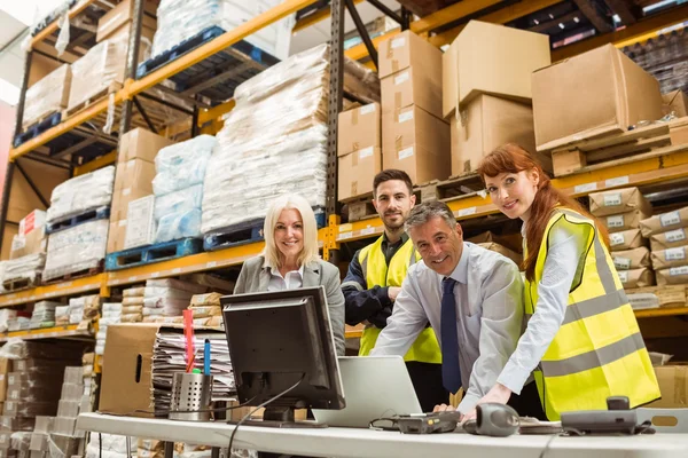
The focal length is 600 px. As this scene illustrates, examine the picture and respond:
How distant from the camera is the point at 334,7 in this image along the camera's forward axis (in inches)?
175

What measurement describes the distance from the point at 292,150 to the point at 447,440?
3.28 meters

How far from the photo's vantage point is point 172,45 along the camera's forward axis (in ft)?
18.1

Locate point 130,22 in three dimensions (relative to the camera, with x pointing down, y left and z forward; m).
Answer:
(-2.19, 2.27, 6.32)

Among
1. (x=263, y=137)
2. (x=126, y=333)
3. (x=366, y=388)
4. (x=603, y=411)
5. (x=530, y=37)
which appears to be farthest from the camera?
(x=263, y=137)

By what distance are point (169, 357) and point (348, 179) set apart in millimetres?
2116

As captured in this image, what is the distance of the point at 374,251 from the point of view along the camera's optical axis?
117 inches

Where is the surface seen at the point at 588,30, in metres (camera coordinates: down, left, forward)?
(-1.47, -1.81, 4.42)

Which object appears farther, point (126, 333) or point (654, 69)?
point (654, 69)

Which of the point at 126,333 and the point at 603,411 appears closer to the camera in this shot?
the point at 603,411

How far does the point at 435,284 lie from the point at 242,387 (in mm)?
877

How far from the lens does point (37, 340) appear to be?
707 centimetres

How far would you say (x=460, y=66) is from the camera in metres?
3.54

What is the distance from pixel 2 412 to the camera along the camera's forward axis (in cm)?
643

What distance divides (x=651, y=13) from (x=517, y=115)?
1.52m

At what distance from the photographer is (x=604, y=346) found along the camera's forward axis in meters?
1.88

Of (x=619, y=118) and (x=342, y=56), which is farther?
(x=342, y=56)

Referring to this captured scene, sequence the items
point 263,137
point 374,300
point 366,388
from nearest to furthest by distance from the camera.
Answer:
point 366,388 < point 374,300 < point 263,137

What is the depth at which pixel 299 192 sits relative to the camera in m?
3.99

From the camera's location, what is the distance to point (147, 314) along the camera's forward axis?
16.6ft

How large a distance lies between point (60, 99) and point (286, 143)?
403cm

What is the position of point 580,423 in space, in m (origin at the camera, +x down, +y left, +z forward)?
(0.35, -0.43, 1.08)

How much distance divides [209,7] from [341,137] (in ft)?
7.02
